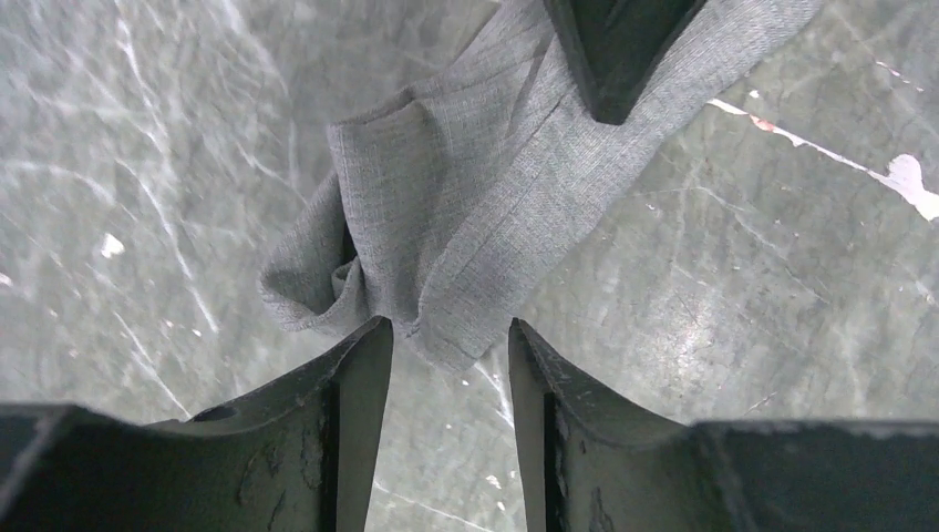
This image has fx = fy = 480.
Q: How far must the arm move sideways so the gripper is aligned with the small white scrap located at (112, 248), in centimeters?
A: 17.5 centimeters left
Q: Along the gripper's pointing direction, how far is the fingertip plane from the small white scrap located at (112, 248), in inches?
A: ~3.0 inches
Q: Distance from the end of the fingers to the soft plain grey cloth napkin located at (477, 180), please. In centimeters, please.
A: ~6.9 centimeters
